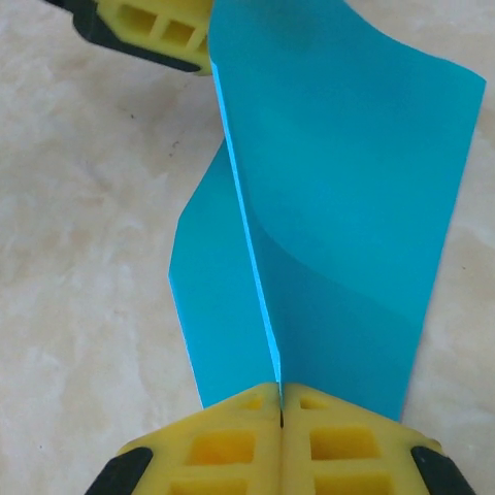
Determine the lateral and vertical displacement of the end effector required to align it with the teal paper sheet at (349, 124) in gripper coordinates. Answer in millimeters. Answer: right: 24, up: 51
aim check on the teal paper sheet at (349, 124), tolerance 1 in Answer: no
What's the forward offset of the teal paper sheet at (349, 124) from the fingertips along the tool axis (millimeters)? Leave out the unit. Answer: 75
